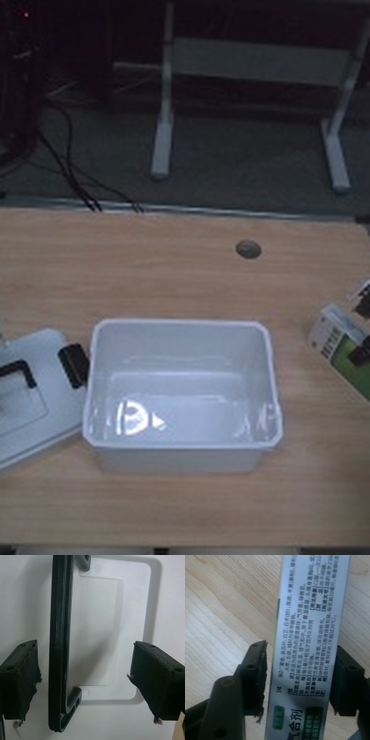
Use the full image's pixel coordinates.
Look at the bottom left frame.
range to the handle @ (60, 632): 7.7 centimetres.
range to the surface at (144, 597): 13.8 centimetres.
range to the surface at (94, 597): 12.8 centimetres.
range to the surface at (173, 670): 7.4 centimetres.
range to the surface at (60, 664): 8.0 centimetres.
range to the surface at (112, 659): 14.0 centimetres.
